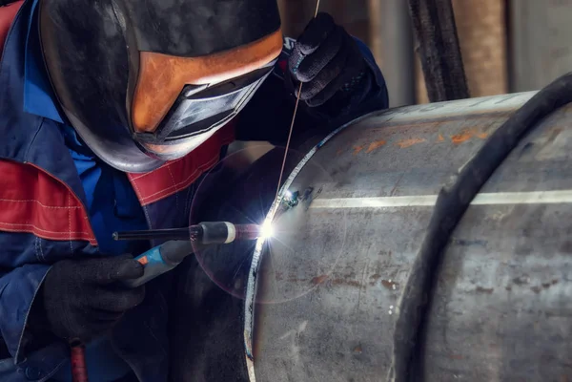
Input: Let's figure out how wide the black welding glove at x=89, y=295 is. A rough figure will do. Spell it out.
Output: Eleven centimetres
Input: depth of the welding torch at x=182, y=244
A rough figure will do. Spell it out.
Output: One hundred thirty-eight centimetres
